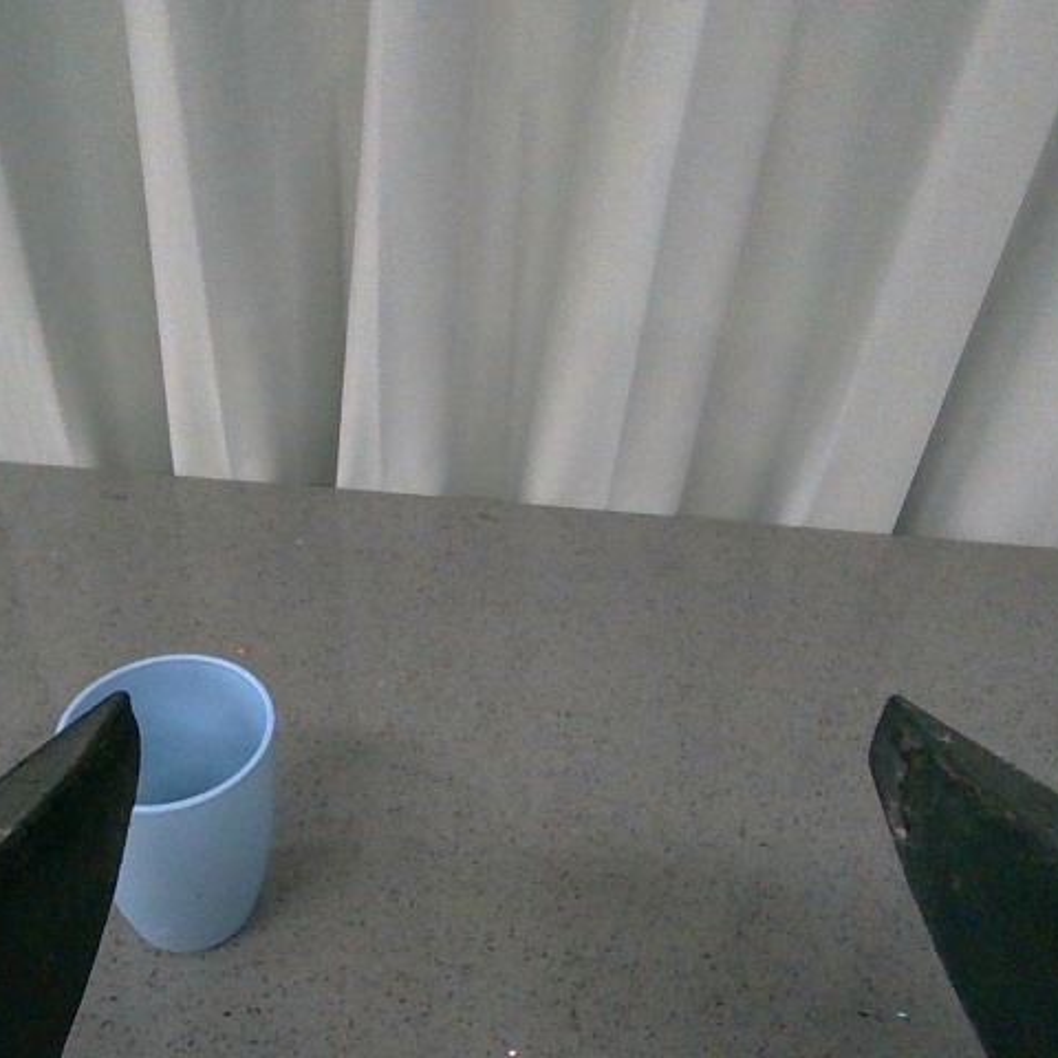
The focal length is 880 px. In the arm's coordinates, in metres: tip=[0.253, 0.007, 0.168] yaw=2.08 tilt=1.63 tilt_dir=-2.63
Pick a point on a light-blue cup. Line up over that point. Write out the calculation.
Light-blue cup: pixel (203, 814)
Spot straight below the gripper: below the image
Gap right in the image: about -0.076 m
Gap up in the image: about 0.140 m
Image right, in the arm's axes = (cos(yaw), sin(yaw)) = (cos(2.08), sin(2.08)) = (-0.487, 0.873)
Image up, in the arm's axes = (-sin(yaw), cos(yaw)) = (-0.873, -0.487)
Move = gap right * image right + gap up * image up = -0.076 * (-0.487, 0.873) + 0.140 * (-0.873, -0.487) = (-0.085, -0.135) m
New position = tip + move = (0.253, 0.007) + (-0.085, -0.135) = (0.168, -0.128) m
Length of the move = sqrt((-0.085)^2 + (-0.135)^2) = 0.160 m
Already lined up (within 0.02 m)? 0.160 >= 0.02, so no
